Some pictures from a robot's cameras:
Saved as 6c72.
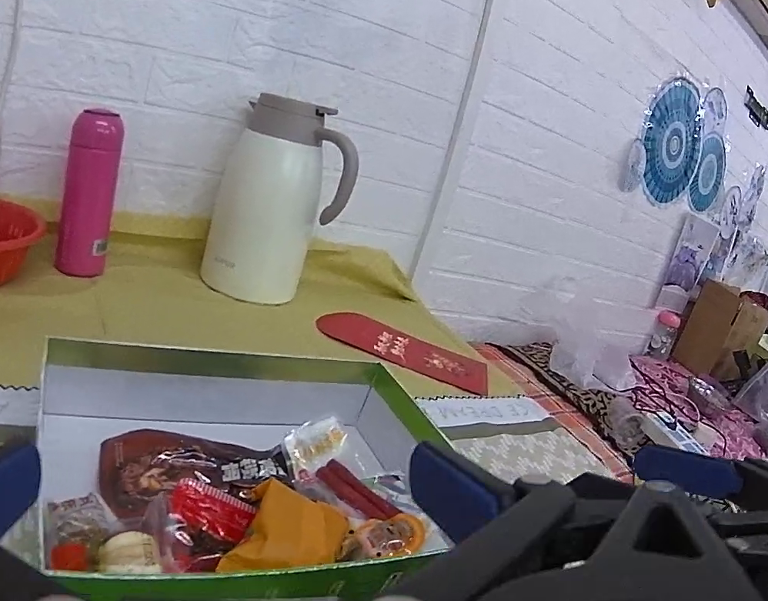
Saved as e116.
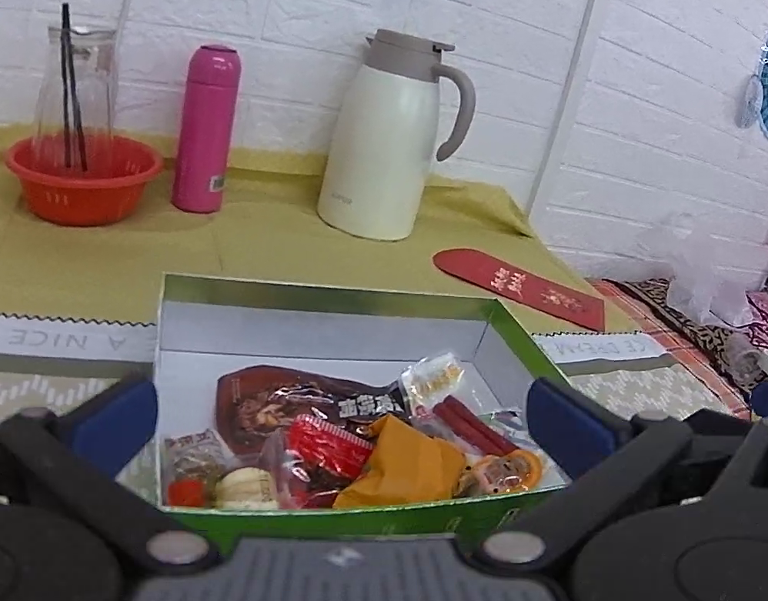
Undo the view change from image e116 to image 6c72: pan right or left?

left

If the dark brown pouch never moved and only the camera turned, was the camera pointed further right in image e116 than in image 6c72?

no

